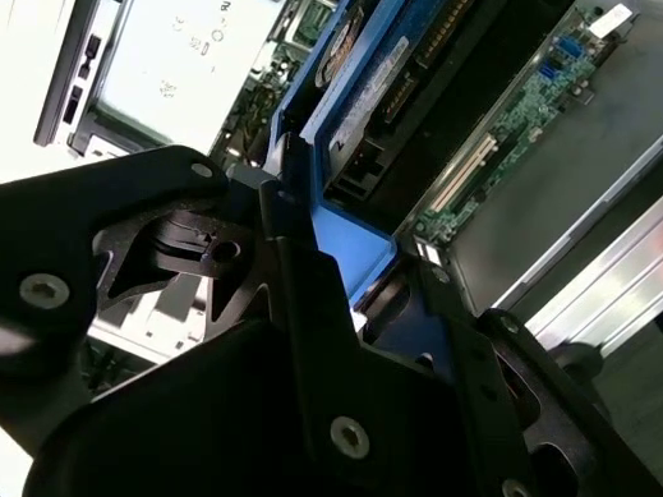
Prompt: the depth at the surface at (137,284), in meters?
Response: Approximately 0.099 meters.

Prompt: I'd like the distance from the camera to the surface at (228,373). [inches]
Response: About 2.9 inches.

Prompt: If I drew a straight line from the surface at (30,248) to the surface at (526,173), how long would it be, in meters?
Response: Close to 0.454 meters.

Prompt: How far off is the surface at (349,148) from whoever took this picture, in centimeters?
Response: About 13.6 centimeters from the camera.

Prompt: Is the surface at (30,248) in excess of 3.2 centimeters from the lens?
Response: Yes

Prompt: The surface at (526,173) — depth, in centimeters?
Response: Maybe 46.2 centimeters.

